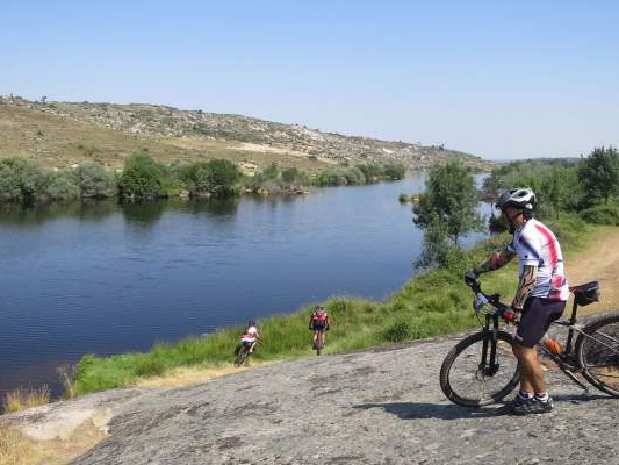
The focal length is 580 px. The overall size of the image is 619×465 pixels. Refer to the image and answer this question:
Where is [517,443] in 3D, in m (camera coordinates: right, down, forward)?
(2.43, 2.47, 6.70)

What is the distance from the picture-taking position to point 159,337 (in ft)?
108

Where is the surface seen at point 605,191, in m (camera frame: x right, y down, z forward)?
(38.24, -5.32, 73.59)

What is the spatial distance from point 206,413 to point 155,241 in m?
51.6

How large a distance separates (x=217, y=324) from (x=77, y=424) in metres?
22.4

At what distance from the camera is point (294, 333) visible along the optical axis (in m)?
26.0

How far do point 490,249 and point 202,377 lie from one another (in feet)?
104

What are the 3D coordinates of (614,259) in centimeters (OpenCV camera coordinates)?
(2186, 196, 4077)

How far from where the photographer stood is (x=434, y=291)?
34220 millimetres

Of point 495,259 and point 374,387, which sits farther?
point 374,387

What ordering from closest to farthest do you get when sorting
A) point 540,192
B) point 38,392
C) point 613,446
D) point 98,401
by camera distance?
point 613,446 → point 98,401 → point 38,392 → point 540,192

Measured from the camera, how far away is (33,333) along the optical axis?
3322 centimetres

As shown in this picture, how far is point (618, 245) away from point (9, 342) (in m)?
44.7

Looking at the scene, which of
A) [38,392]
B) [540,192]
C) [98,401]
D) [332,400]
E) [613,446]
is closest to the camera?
[613,446]

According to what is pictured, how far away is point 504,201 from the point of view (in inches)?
273

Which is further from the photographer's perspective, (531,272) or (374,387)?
(374,387)

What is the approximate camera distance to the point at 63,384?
84.1 feet

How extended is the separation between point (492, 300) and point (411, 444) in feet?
6.98

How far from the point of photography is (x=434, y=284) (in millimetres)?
35773

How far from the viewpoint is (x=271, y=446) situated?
28.1 ft

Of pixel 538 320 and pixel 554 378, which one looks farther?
pixel 554 378

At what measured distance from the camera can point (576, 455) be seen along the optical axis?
20.5 feet

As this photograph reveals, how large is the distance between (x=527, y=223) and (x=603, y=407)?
2635 mm
